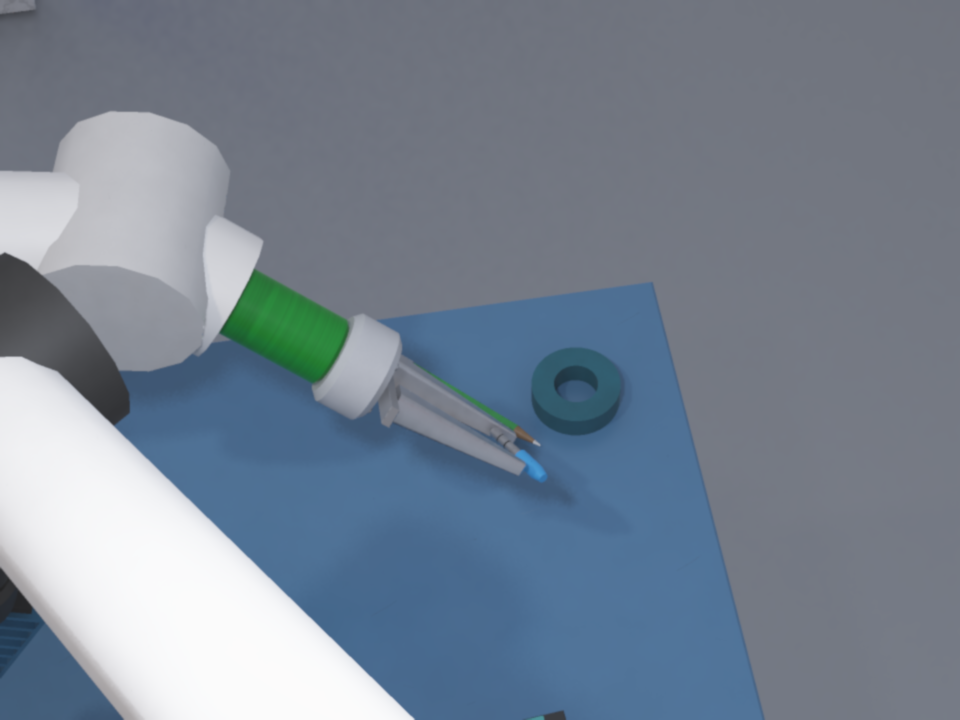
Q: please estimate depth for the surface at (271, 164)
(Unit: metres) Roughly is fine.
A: Approximately 2.8 meters.
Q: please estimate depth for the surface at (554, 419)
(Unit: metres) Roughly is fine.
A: Approximately 1.4 meters.
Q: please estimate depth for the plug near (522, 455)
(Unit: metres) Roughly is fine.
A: Approximately 1.3 meters.
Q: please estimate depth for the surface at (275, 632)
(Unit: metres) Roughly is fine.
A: Approximately 0.7 meters.
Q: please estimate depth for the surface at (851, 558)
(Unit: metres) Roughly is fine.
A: Approximately 2.4 meters.
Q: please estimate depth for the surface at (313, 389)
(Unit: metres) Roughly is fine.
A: Approximately 1.3 meters.
